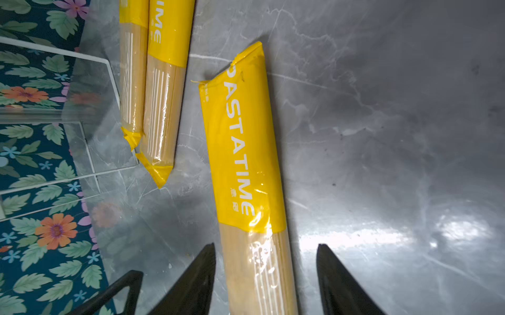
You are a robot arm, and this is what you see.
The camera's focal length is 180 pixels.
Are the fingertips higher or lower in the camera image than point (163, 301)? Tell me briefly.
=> The fingertips are higher in the camera image.
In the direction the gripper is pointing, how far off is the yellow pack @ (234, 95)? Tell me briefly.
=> Around 95 mm forward.
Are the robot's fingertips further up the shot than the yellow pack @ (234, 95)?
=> No.
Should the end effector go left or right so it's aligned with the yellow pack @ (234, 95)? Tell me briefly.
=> Pretty sure it's left.
